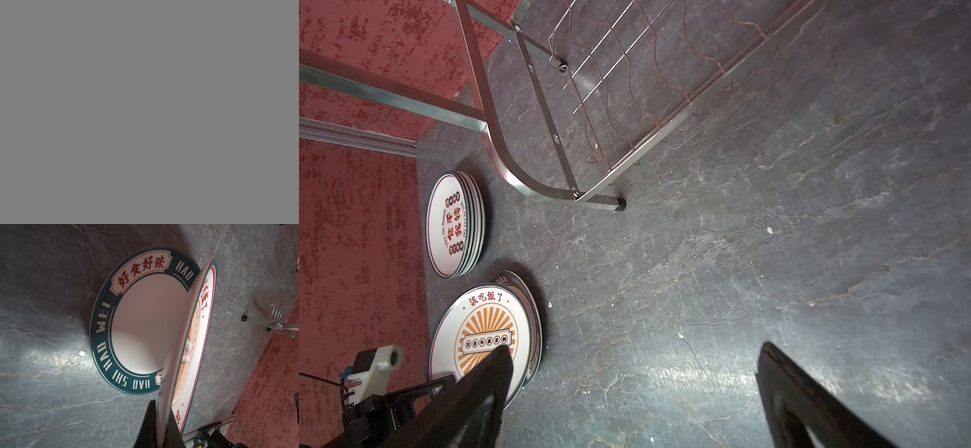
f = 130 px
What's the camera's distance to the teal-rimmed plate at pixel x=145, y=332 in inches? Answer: 6.3 inches
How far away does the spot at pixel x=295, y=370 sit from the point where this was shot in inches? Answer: 21.6 inches
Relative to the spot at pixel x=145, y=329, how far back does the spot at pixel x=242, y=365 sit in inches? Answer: 12.5 inches
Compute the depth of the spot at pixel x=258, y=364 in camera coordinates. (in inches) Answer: 25.9 inches
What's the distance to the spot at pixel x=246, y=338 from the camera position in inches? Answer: 16.0 inches
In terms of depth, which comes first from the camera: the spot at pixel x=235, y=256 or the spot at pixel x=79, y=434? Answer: the spot at pixel x=79, y=434
